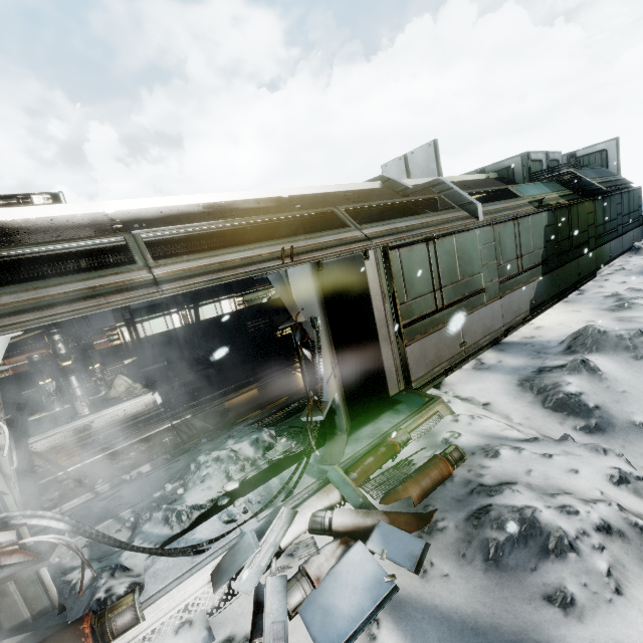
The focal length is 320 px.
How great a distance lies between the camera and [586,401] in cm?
502

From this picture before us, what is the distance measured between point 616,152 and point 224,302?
18041 millimetres

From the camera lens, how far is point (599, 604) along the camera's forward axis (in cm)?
239

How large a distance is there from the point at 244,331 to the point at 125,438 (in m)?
5.91

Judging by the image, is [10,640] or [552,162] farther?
[552,162]

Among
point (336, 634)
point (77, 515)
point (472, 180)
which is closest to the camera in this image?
point (336, 634)

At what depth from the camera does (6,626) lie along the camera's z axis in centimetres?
298

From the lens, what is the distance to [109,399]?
9.50m

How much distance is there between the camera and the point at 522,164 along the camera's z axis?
42.0 ft

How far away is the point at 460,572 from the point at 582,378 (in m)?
4.14

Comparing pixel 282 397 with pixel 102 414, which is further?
pixel 102 414

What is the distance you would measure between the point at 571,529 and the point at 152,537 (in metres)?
4.28

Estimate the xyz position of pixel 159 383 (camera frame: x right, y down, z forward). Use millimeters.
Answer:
(-5031, 1916, 9969)

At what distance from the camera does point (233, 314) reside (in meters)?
12.6

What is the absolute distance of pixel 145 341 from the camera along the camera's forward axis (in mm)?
10891

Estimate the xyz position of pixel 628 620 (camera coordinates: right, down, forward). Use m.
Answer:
(2.18, 2.13, 2.29)

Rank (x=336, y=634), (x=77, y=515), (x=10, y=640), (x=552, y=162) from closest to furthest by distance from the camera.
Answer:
(x=336, y=634), (x=10, y=640), (x=77, y=515), (x=552, y=162)

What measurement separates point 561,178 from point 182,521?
50.8ft

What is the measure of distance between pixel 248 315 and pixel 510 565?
1145 cm

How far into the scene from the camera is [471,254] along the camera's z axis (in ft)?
23.1

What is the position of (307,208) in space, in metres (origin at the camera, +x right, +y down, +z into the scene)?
(-0.31, -2.55, 7.26)

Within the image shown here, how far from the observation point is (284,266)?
15.4ft

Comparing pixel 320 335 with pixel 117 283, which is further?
pixel 320 335
